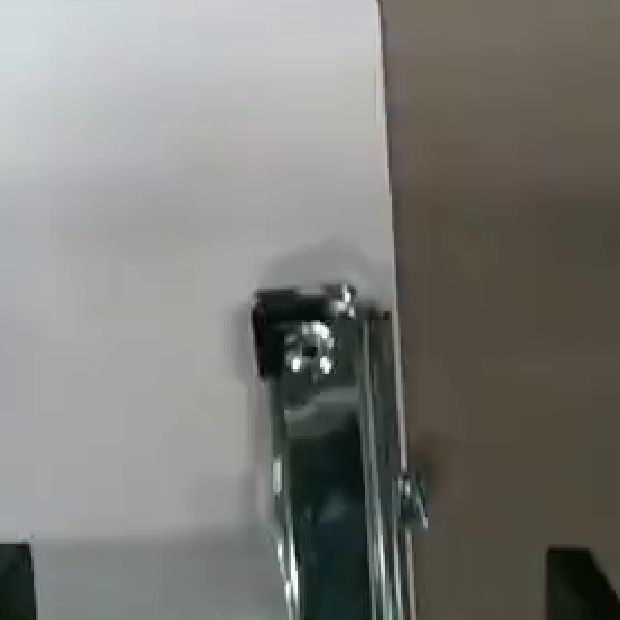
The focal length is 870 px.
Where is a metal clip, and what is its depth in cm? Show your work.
Location: (350, 506)
Edges: (277, 506), (422, 491)
Size in the image = √((422 − 277)² + (506 − 491)²) = 146 px
Actual size ≈ 3.1 cm
Distance = focal length × actual size / size in the image = 870 × 3.1 / 146 = 18.5 cm
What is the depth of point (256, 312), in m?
0.172
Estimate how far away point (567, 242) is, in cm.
17.8
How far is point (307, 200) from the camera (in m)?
0.174
